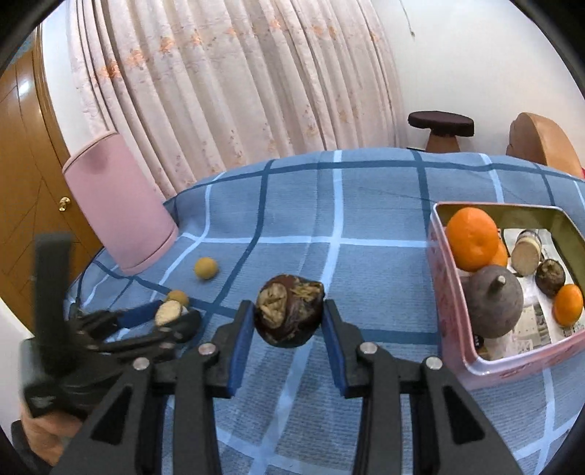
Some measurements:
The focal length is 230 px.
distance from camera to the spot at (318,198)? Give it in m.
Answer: 0.268 metres.
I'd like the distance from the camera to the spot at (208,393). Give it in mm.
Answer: 57 millimetres.
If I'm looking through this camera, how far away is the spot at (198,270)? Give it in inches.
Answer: 9.5 inches.
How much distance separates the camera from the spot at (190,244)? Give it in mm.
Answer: 320 millimetres.
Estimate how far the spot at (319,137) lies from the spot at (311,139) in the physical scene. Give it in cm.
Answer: 5.1 centimetres.
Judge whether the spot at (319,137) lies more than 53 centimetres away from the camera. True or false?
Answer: True.
